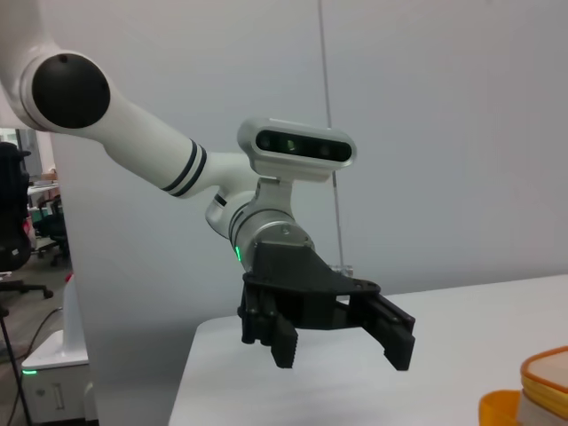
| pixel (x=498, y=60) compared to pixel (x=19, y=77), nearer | Pixel (x=19, y=77). |
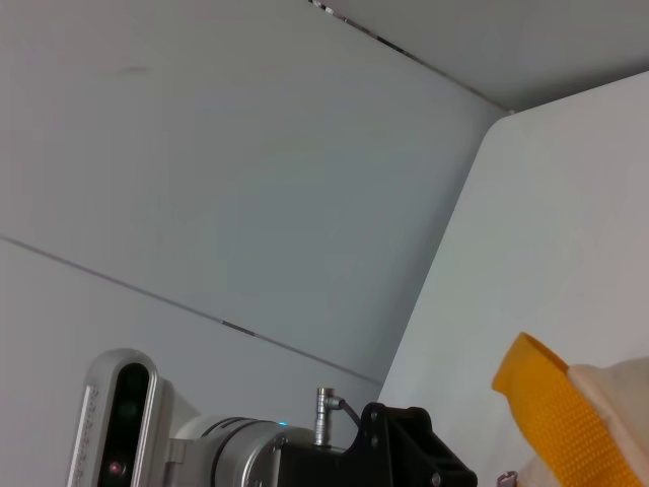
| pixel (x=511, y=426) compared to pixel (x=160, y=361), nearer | Pixel (x=511, y=426). |
